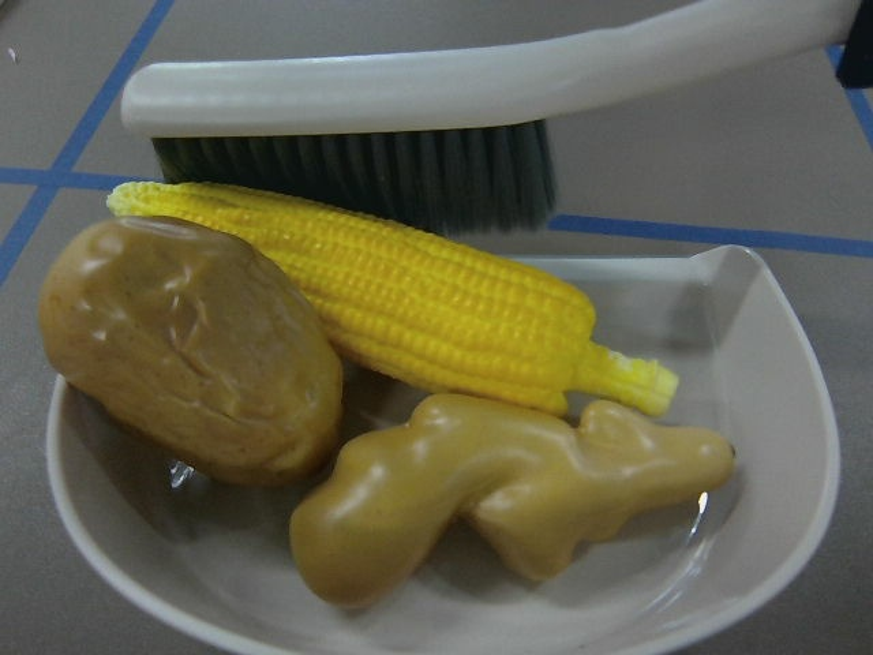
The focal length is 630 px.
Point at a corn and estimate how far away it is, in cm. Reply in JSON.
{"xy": [441, 314], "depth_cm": 18.7}
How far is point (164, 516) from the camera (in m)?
0.20
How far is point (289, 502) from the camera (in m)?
0.20
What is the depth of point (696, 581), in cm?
18.9
